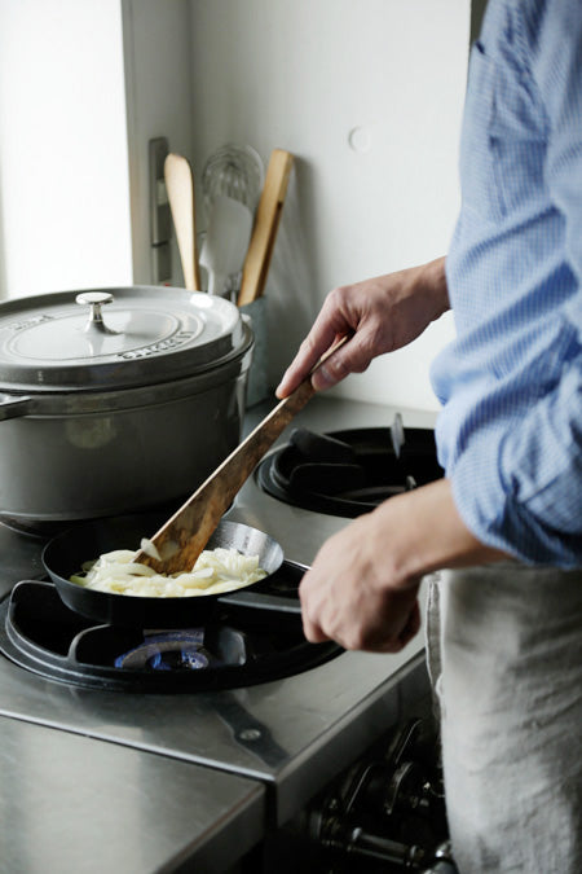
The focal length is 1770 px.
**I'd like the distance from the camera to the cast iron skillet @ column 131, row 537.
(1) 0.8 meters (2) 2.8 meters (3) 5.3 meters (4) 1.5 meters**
(4)

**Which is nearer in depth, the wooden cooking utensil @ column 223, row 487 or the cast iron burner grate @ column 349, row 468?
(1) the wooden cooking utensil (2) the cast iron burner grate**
(1)

